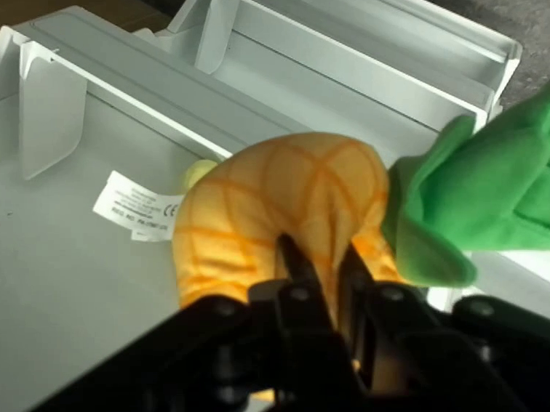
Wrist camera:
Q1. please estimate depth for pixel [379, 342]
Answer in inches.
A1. Somewhere near 4.9 in.

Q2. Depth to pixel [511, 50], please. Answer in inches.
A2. Roughly 37.5 in from the viewpoint.

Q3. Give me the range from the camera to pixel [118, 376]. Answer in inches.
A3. Its depth is about 3.8 in.

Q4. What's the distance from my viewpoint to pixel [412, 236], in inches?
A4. About 7.0 in from the camera.

